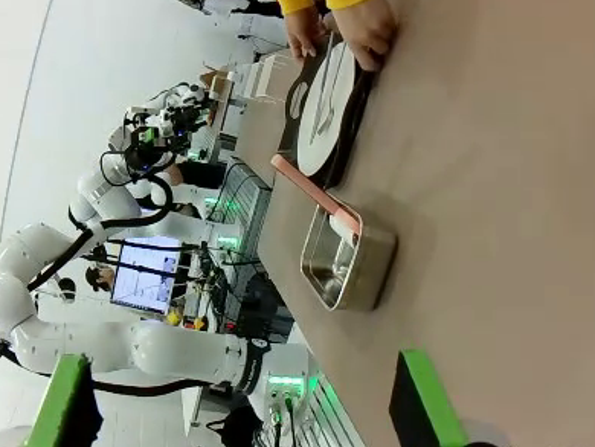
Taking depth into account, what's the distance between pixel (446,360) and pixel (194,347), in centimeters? 70.8 centimeters.
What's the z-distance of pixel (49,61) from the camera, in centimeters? 399.5 centimeters.
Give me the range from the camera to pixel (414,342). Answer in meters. 0.583 meters.
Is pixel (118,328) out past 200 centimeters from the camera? No.
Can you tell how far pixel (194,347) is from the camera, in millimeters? 1116 millimeters.
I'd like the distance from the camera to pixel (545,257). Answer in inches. 16.7 inches.
